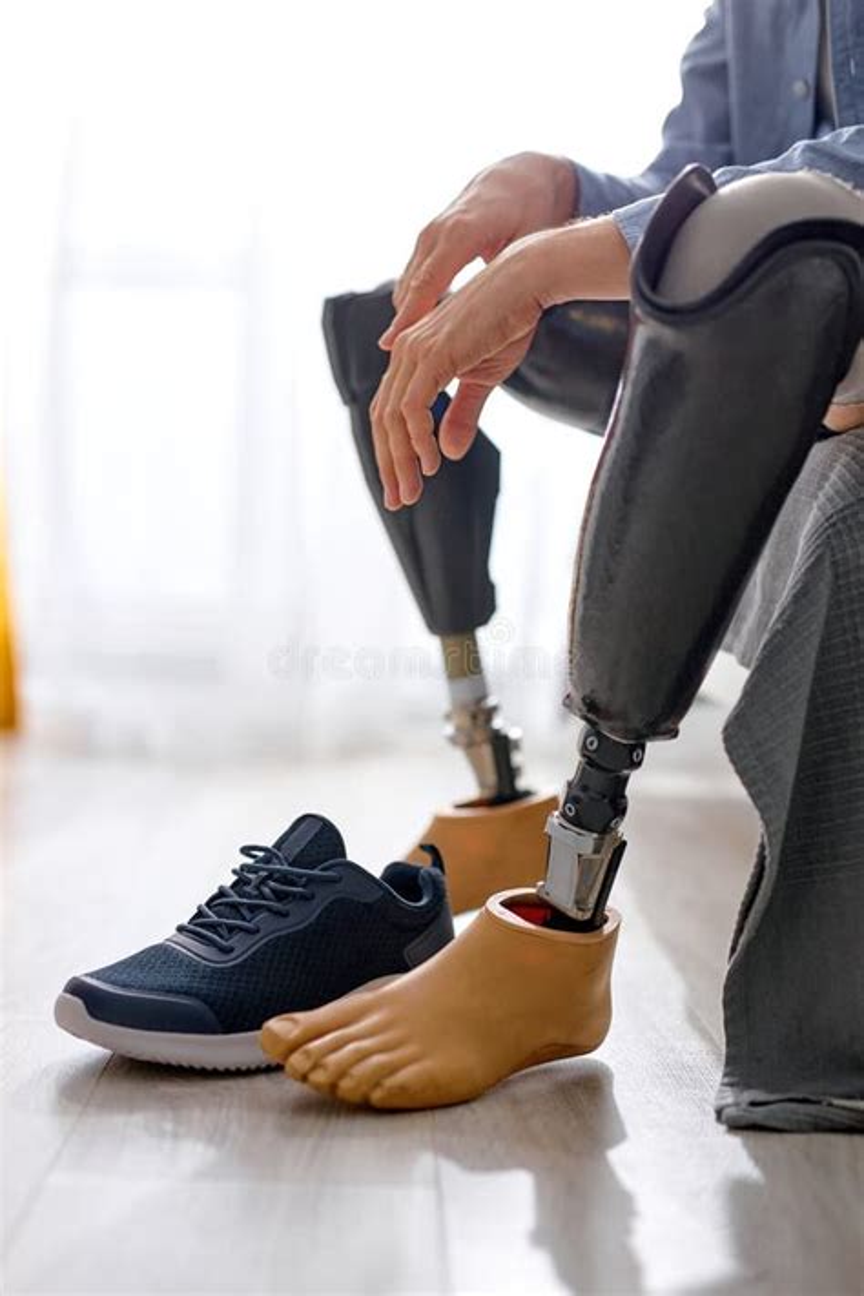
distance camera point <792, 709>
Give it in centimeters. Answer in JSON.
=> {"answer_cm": 148.6}
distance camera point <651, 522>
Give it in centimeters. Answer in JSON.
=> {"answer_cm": 139.0}
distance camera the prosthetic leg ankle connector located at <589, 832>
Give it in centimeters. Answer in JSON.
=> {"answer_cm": 150.0}
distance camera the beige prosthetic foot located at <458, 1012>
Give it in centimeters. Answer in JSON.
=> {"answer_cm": 150.4}
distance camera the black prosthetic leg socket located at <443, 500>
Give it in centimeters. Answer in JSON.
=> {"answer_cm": 180.9}
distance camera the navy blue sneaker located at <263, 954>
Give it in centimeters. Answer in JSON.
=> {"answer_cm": 155.4}
